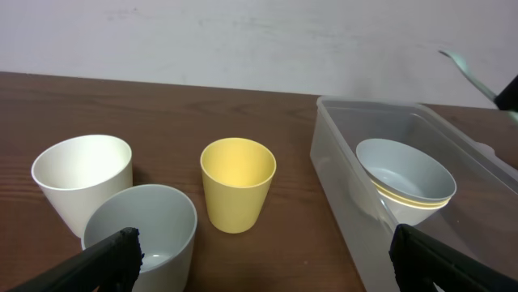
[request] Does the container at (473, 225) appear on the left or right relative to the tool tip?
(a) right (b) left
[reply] a
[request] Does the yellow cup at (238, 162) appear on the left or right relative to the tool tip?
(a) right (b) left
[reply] b
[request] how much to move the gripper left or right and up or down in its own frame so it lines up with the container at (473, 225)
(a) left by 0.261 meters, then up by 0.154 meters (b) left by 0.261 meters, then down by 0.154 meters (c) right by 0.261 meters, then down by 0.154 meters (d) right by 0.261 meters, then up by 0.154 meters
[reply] c
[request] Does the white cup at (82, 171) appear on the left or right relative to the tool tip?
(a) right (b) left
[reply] b
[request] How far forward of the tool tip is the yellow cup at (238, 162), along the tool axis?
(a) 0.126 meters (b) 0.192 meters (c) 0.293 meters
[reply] b
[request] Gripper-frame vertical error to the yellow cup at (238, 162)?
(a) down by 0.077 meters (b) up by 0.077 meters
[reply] a
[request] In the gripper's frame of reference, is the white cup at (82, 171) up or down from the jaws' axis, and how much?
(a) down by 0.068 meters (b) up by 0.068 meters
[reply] a
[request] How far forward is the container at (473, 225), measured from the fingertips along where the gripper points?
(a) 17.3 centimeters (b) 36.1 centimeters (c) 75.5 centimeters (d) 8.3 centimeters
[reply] a
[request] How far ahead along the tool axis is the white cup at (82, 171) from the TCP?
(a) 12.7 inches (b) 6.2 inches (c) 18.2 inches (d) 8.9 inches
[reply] b
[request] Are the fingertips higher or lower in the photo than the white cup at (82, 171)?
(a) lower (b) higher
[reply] a
